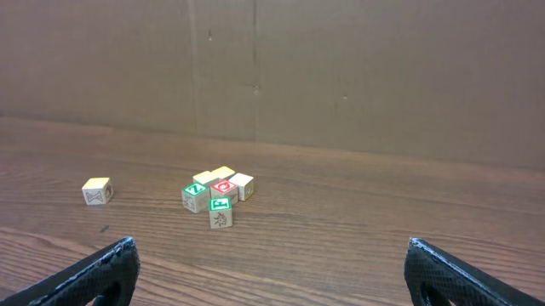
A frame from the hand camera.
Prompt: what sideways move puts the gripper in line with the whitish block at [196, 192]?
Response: 11.0 centimeters to the left.

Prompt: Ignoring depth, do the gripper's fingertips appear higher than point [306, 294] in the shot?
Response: Yes.

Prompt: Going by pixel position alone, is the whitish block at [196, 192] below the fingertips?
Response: No.

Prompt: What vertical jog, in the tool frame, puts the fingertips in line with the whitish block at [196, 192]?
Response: 15.1 centimeters down.

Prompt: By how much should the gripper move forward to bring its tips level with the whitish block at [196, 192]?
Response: 27.1 centimeters.

